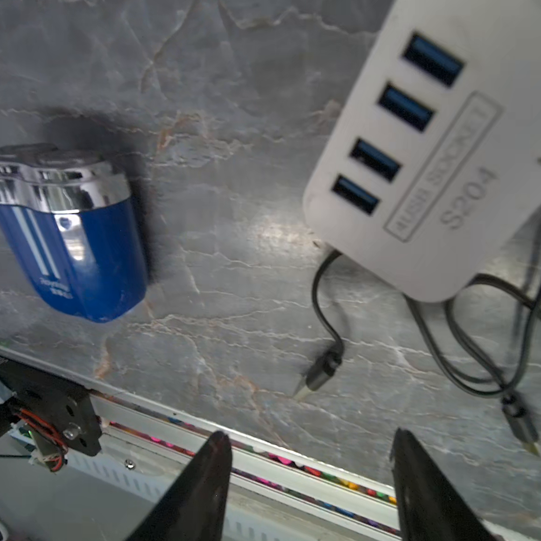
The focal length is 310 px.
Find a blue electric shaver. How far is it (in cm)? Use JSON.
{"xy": [66, 232], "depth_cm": 11.9}
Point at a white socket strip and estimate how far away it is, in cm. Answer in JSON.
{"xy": [513, 122], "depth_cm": 6.8}
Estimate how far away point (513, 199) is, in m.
0.073
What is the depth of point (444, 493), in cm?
6.2
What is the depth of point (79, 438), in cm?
24.7
